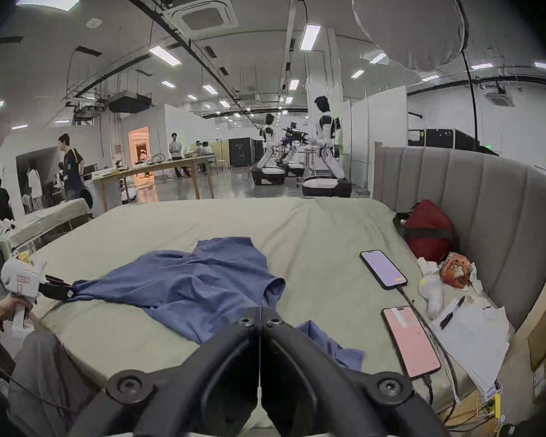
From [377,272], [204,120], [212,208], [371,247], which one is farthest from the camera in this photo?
[204,120]

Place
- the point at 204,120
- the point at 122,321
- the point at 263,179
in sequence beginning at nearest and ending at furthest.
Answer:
the point at 122,321 < the point at 263,179 < the point at 204,120

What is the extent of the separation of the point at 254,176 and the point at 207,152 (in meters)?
3.217

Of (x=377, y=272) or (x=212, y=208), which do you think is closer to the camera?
(x=377, y=272)

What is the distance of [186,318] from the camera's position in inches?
11.47

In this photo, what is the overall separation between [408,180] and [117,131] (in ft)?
29.886

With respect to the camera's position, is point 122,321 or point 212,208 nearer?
point 122,321

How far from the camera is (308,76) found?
4893 millimetres

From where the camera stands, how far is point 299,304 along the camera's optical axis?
0.357 meters

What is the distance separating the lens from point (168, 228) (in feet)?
2.442

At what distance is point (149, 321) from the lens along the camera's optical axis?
28.4cm

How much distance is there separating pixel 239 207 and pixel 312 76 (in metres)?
5.980

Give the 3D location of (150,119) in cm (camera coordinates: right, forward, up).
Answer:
(-466.8, 566.4, 396.0)

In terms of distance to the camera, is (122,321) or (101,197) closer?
(122,321)

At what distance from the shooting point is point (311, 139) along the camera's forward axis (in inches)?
89.76

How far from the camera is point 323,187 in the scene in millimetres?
2472

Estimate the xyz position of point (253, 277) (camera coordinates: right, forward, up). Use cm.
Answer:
(-4.4, 41.3, -13.5)

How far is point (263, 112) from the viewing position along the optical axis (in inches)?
307.22

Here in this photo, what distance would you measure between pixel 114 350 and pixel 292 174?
197.20 inches

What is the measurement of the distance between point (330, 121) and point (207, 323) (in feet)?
8.315

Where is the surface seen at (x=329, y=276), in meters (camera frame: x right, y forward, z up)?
(0.141, 0.441, -0.142)

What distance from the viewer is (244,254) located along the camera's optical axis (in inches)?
20.34

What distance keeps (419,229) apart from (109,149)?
8.887m
